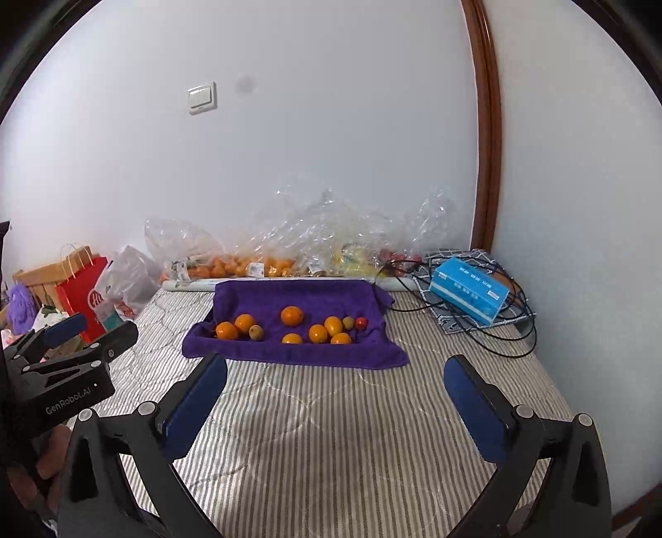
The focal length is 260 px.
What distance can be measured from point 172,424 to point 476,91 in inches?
34.24

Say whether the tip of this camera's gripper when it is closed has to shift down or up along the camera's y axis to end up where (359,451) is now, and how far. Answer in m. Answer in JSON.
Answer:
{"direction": "down", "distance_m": 0.175}

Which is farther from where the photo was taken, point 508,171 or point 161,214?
point 161,214

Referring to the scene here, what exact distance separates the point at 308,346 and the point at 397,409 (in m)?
0.167

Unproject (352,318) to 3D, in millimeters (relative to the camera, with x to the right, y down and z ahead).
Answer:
(31, 70, 490)

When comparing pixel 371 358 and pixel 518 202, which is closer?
pixel 371 358

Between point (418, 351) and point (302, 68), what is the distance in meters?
0.709

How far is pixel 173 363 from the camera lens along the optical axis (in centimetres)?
38.9

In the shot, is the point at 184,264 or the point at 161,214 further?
the point at 161,214

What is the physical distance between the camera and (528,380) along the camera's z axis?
320mm

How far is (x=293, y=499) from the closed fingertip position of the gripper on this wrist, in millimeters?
230

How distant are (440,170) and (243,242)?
0.584 m

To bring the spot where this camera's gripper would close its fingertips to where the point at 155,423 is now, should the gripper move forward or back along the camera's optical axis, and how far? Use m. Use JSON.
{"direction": "back", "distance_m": 0.071}

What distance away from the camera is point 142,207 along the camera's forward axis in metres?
0.631

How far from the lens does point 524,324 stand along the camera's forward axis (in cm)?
44.7

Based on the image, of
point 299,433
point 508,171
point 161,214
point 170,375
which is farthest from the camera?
point 161,214

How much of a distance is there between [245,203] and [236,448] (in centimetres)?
59.7

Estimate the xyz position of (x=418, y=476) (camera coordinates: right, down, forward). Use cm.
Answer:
(9.8, 23.2, 22.7)

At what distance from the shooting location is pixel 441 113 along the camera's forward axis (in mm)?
542

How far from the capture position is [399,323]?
48.5 centimetres

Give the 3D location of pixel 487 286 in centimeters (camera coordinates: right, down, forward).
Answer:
(29.9, 0.9, 44.0)

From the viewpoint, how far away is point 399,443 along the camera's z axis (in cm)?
27.2

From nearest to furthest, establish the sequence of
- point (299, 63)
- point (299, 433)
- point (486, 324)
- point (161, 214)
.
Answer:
point (299, 433), point (486, 324), point (299, 63), point (161, 214)

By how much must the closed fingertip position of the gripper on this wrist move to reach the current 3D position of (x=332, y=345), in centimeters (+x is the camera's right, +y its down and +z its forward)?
(-0.7, 6.3, 26.0)

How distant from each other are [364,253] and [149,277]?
0.680 m

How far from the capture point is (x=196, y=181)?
0.614 m

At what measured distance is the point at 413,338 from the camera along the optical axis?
1.449ft
